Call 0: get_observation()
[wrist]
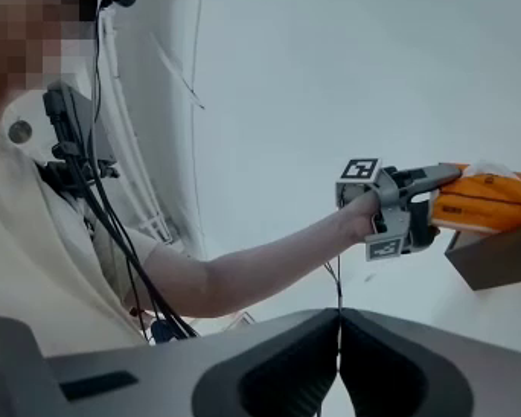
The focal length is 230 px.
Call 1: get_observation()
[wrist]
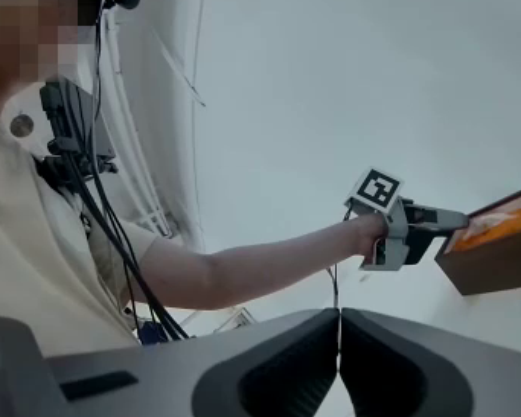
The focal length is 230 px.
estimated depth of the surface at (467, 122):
36 centimeters
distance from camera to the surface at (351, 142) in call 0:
71 centimeters
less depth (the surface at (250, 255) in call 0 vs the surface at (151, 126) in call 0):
the surface at (250, 255) in call 0
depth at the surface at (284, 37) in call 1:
71 centimeters
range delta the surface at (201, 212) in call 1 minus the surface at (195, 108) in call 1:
156 centimeters
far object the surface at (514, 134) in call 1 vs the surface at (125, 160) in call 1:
the surface at (125, 160) in call 1
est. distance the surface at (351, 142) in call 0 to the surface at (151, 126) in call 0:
306 centimeters
